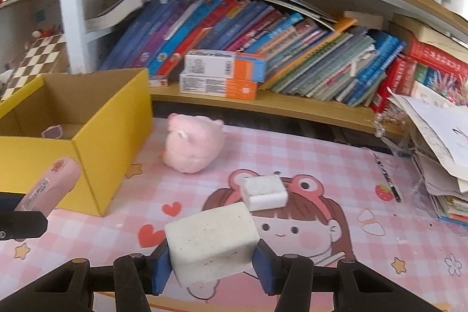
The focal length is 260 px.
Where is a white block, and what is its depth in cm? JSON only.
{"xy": [212, 245], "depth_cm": 12.7}
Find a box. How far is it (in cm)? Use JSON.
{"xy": [202, 62], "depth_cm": 43.3}
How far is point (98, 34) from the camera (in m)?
0.44
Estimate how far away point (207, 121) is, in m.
0.36
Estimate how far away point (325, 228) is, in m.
0.31
